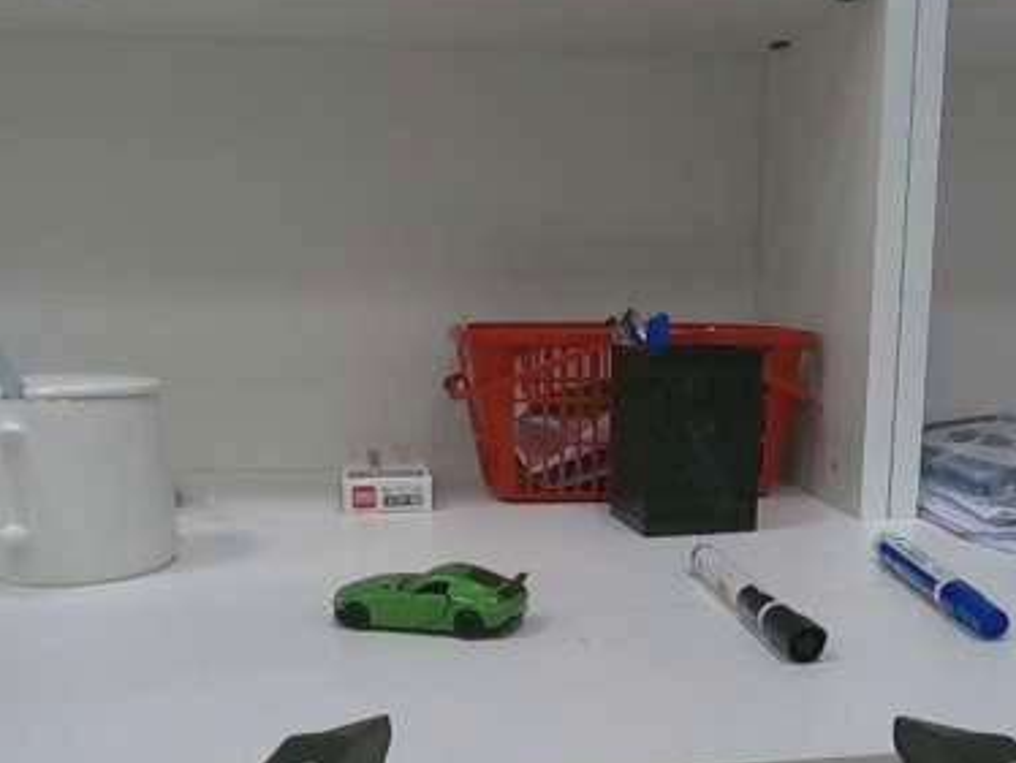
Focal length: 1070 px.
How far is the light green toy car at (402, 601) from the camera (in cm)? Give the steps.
Physical span ≈ 8.2 cm
Opposite edges: (332, 601), (528, 601)
Span in pixels = 528 − 332 = 196 px
Depth = focal length × physical span / span in pixels = 1070 × 8.2 / 196 = 44.8 cm
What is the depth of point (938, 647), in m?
0.43
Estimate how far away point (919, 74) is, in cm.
63.2
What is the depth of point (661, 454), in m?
0.62
